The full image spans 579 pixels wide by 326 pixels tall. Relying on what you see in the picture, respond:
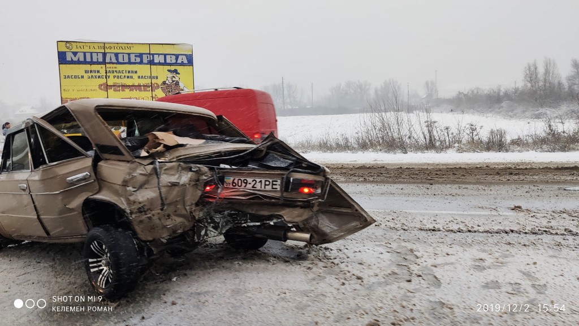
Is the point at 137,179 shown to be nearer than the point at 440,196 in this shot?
Yes

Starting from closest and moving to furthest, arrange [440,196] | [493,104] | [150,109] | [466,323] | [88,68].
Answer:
[466,323], [150,109], [440,196], [88,68], [493,104]

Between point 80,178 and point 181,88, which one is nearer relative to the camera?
point 80,178

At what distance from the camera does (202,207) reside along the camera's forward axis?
9.64ft

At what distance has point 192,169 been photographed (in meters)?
2.87

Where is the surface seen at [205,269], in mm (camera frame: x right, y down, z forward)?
(-771, 976, 3396)

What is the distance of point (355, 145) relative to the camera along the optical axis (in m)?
18.0

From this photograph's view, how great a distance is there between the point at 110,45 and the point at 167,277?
574 inches

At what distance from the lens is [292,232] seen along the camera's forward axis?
3.33 meters

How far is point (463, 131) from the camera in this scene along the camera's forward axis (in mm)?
17266

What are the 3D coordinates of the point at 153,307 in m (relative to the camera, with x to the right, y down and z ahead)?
(-1.01, 1.07, 2.74)

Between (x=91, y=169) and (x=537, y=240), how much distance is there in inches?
178

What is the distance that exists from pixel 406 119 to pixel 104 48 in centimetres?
1359

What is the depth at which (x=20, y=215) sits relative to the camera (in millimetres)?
3719

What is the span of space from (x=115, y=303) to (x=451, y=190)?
632 cm

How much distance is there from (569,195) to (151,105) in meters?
7.01

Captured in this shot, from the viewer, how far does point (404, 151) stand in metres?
15.8

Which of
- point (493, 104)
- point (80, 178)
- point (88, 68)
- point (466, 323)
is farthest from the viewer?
point (493, 104)

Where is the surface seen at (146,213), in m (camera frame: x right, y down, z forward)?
(-1.05, 0.37, 2.72)

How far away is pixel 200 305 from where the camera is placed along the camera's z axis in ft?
8.89

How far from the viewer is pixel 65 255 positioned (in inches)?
158

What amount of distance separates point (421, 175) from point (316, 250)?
613 cm

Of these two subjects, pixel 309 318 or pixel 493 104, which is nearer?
pixel 309 318
